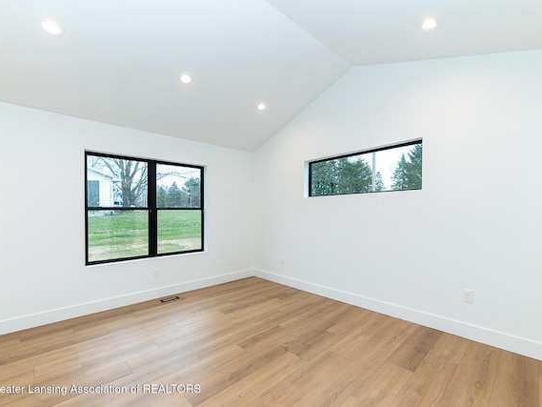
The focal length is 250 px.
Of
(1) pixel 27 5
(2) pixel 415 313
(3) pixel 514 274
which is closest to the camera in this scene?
(1) pixel 27 5

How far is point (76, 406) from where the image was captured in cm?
158

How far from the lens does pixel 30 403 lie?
1600mm

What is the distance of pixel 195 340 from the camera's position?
243 centimetres

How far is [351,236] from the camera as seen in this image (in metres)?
3.51

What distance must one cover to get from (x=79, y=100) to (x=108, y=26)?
1069 mm

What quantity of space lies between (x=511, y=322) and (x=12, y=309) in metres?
4.94

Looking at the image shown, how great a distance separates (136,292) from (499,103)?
4.68 m

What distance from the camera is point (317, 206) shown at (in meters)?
3.91

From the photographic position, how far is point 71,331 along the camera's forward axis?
2576 mm

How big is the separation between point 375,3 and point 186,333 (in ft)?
11.2

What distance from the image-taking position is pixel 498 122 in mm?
2462

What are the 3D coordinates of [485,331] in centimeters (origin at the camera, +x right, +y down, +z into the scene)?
(206, 123, 250)

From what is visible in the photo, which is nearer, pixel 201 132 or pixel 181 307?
pixel 181 307

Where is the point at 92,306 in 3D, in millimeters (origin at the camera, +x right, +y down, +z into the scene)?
(-2215, 1277, 3039)

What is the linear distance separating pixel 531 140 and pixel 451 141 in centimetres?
59

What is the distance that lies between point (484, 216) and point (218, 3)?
10.3 ft

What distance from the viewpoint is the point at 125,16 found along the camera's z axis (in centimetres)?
208

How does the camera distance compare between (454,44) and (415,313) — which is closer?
(454,44)

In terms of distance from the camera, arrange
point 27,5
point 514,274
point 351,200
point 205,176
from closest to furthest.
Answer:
point 27,5 < point 514,274 < point 351,200 < point 205,176

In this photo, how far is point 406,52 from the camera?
276 centimetres

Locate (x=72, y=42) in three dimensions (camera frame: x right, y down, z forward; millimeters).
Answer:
(-1760, -1427, 2165)
